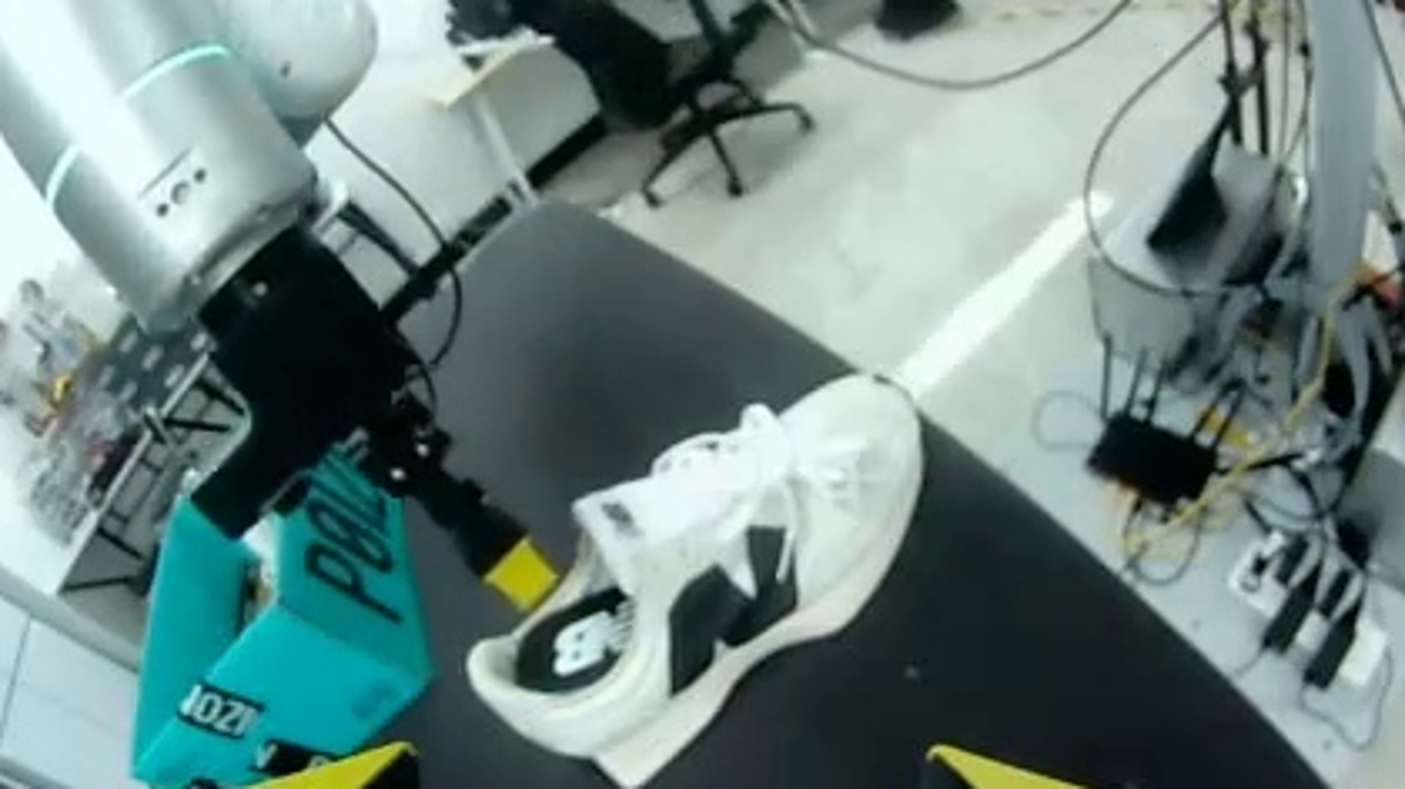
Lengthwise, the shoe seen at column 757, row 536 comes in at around 28.2 cm.
